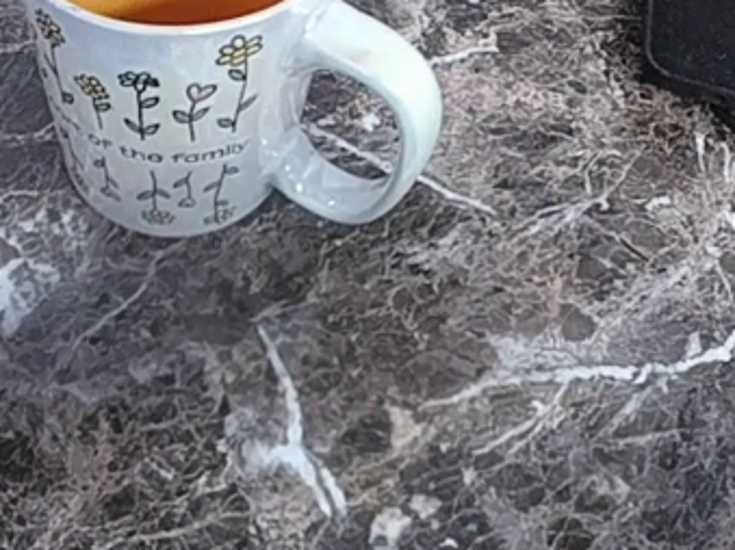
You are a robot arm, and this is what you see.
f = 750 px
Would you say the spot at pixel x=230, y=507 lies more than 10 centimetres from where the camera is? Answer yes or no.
yes
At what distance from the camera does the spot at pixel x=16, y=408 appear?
23.1 centimetres
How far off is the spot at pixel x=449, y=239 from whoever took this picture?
29.2 centimetres
